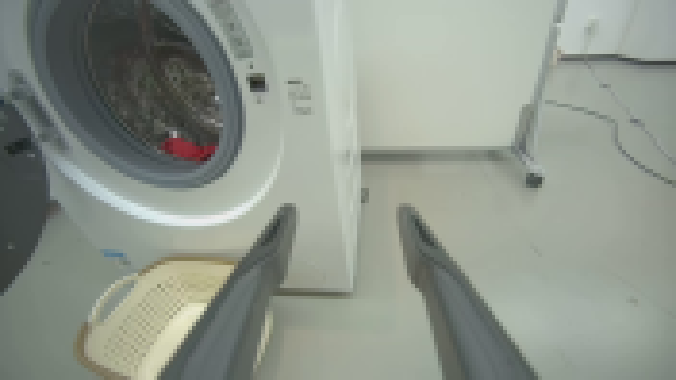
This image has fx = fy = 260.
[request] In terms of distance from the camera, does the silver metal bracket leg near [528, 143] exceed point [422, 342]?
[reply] Yes.
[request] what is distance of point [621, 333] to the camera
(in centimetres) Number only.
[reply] 43.7
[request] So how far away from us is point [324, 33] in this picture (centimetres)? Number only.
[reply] 29.9
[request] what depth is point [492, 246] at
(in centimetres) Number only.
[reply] 64.0
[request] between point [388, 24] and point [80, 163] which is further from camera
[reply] point [388, 24]
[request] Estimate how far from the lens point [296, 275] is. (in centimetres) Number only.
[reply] 53.3
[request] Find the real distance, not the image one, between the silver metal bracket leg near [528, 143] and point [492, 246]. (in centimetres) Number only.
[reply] 49.8
